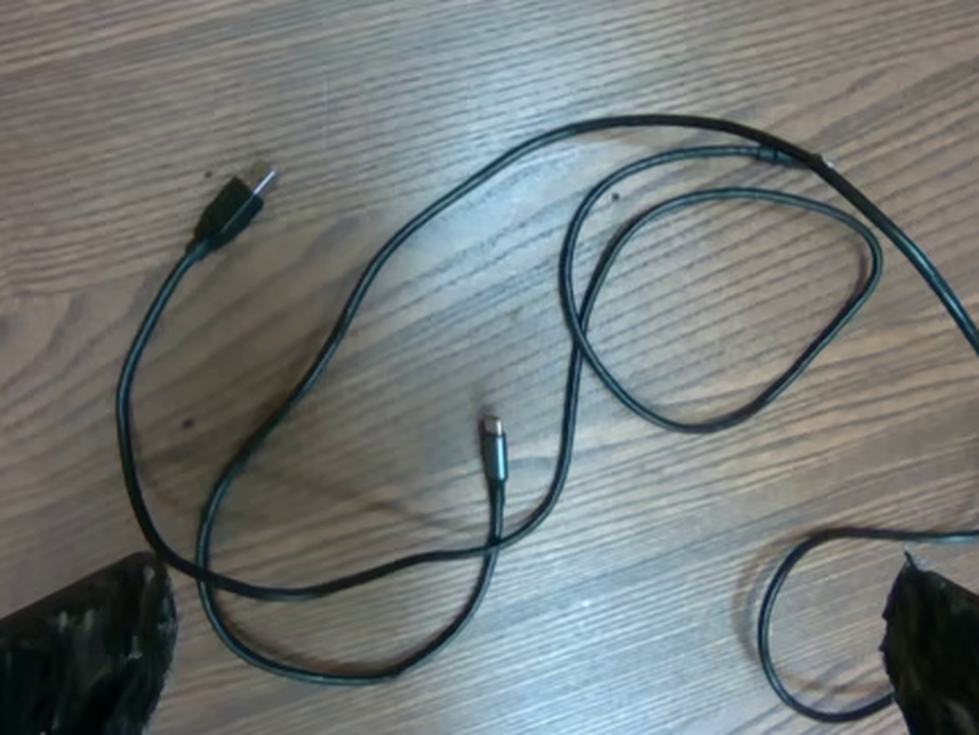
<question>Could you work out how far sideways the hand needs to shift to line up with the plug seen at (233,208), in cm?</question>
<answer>12.5 centimetres to the left</answer>
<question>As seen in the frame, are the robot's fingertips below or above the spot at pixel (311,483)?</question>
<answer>below</answer>
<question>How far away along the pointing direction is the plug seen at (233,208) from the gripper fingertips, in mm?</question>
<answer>around 219 millimetres</answer>
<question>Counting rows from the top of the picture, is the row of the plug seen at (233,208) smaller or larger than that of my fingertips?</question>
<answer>smaller</answer>
